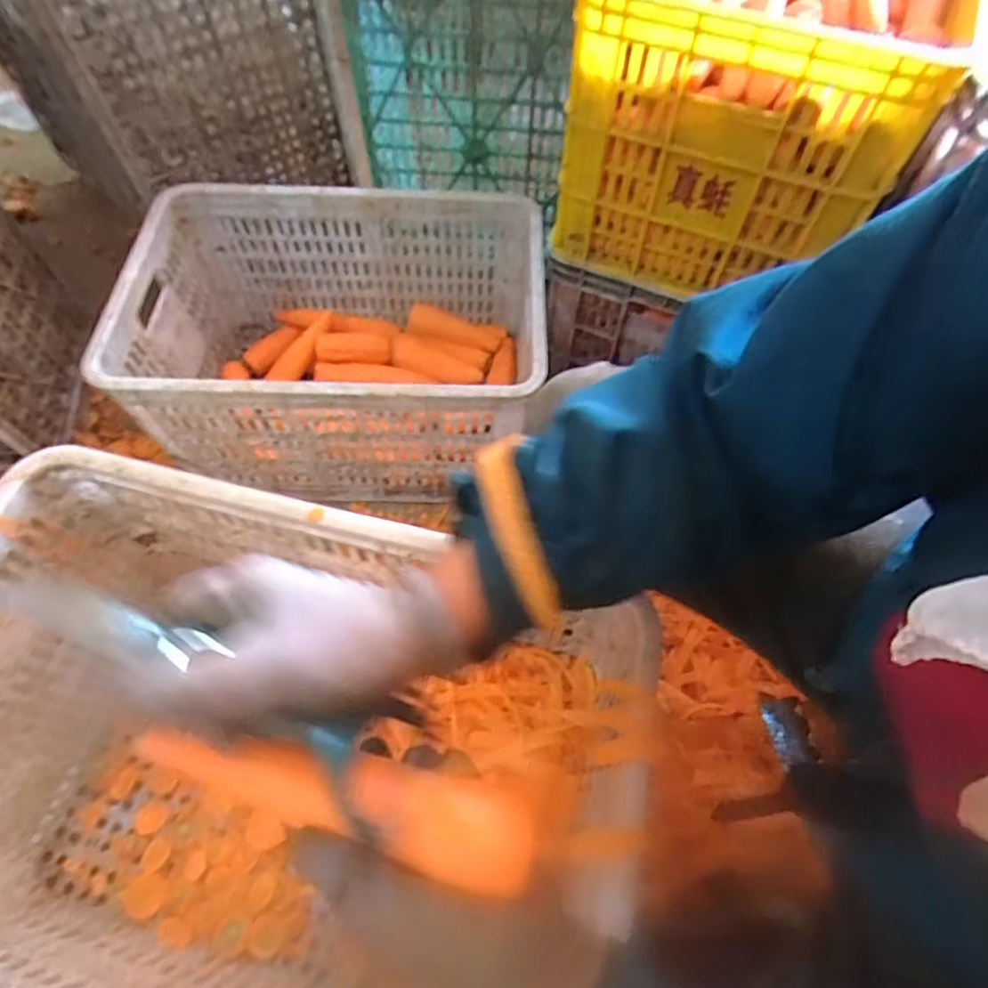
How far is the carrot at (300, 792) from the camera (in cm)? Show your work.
Endpoints: (138, 744), (535, 853)
Physical size ≈ 17.6 cm
Size in the image = √((535 - 138)² + (853 - 744)²) = 412 px
Focal length ≈ 580 px
Depth = focal length · physical size / size in the image = 580 · 17.6 / 412 = 24.8 cm
